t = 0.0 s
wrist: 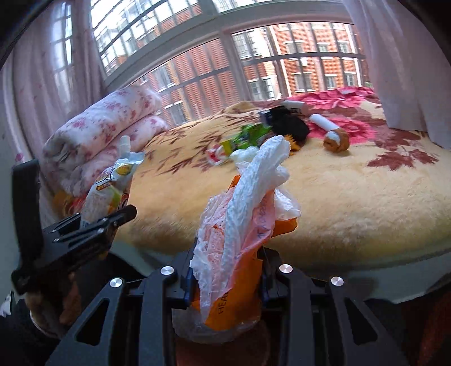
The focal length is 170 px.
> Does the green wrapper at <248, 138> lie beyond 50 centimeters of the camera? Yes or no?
No.
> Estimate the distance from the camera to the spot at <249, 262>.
8.0 centimeters.
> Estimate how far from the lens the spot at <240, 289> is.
7.5 centimeters.
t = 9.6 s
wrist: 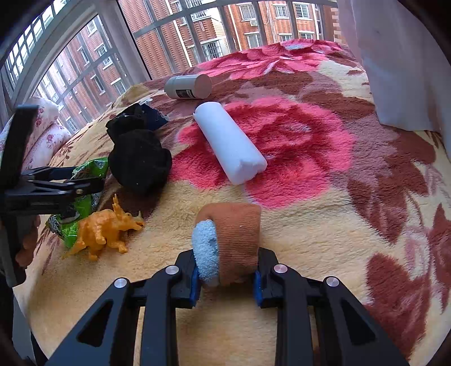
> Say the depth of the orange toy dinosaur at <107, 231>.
13.1 centimeters.
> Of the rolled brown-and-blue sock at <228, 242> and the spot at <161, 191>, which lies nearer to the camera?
The rolled brown-and-blue sock at <228, 242>.
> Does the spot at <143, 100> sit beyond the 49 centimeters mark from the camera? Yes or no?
No.
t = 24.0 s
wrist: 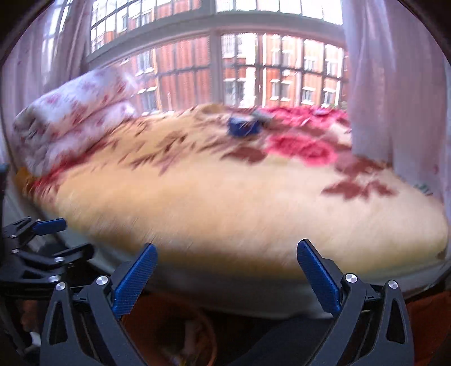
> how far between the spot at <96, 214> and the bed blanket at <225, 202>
22.2 centimeters.
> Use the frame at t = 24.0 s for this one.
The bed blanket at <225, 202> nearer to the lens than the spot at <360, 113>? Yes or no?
Yes.
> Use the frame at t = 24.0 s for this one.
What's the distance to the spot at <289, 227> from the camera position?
19.8 centimeters.
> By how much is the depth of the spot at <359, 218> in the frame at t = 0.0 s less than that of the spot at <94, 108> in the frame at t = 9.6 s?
43.4 centimeters.
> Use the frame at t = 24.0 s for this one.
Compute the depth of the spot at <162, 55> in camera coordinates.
68.2 centimeters.
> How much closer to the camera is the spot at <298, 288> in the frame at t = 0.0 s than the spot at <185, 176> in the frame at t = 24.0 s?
25.0 centimeters.
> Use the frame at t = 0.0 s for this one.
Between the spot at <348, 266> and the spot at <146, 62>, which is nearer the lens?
The spot at <348, 266>.
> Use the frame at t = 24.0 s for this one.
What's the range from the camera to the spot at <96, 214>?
23.4 centimeters.
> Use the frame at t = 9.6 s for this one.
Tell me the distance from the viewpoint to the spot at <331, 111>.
17.3 centimeters.
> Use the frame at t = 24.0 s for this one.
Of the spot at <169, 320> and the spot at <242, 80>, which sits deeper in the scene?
The spot at <242, 80>.
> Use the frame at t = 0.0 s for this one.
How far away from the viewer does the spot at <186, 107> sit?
94.1 centimeters.
